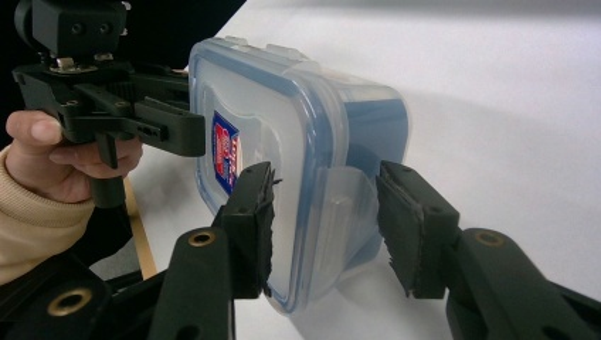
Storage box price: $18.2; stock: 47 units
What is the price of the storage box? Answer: $18.2
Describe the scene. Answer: A clear plastic container with a blue-tinted lid rim and a red and blue label stands on its side on a white surface. Black gripper jaws reach in from the bottom of the view, one on either side of its edge. At the left, a hand in a cream sleeve holds another black gripper device.
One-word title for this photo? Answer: Container
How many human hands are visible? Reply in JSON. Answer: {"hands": 1}
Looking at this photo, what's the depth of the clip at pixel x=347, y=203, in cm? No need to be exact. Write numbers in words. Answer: Ten centimetres.
